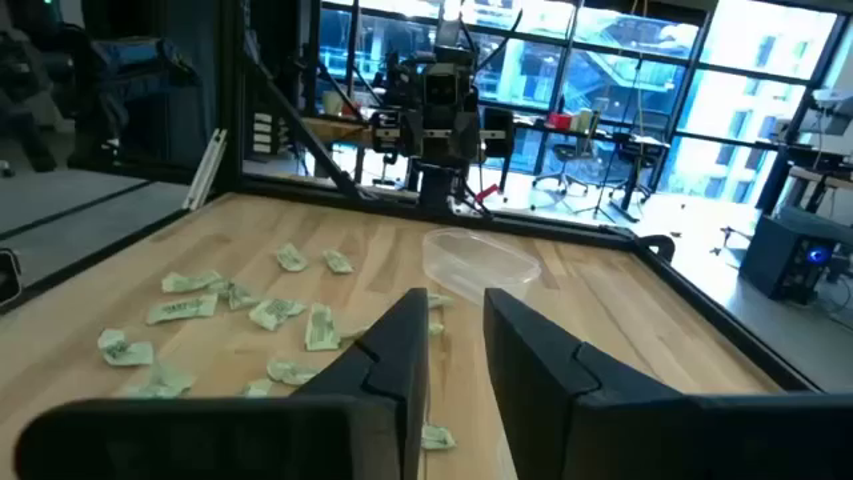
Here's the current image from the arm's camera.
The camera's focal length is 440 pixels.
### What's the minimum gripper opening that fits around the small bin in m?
0.138

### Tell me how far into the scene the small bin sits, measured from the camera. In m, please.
0.547

